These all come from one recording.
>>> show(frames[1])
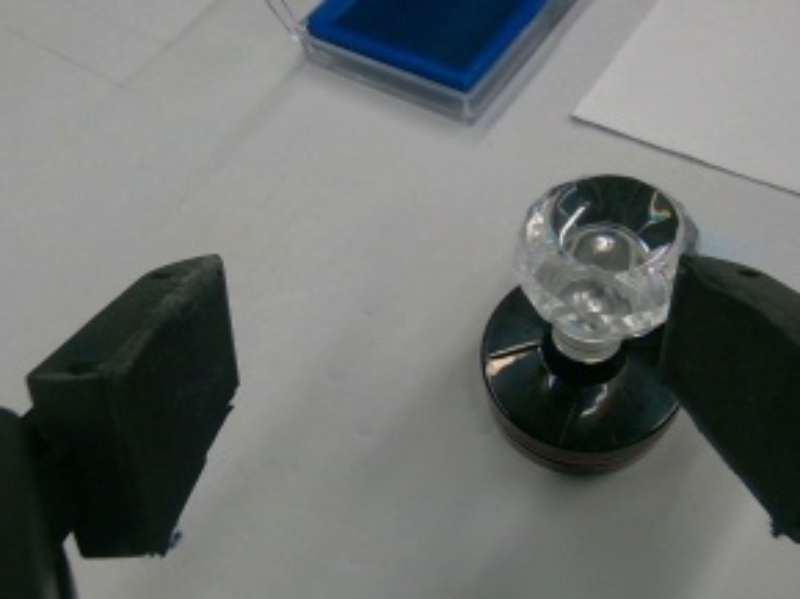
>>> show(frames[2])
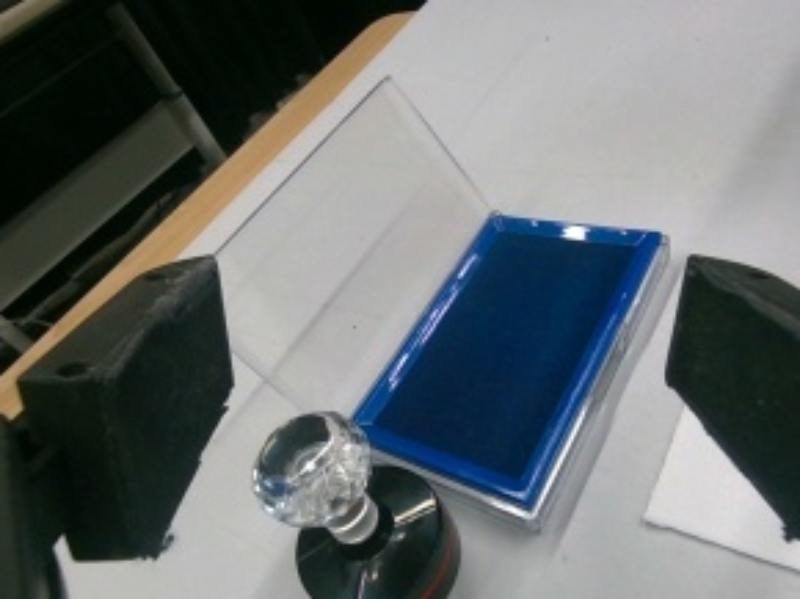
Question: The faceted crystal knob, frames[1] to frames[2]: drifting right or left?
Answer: left

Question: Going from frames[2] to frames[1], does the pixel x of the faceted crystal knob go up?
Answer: yes

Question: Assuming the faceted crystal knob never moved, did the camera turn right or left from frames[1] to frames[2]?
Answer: right

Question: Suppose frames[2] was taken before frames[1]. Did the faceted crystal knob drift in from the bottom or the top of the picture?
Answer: the bottom

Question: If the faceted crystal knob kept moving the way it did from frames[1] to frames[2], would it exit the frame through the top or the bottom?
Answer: the bottom

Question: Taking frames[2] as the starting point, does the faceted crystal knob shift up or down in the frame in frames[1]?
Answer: up

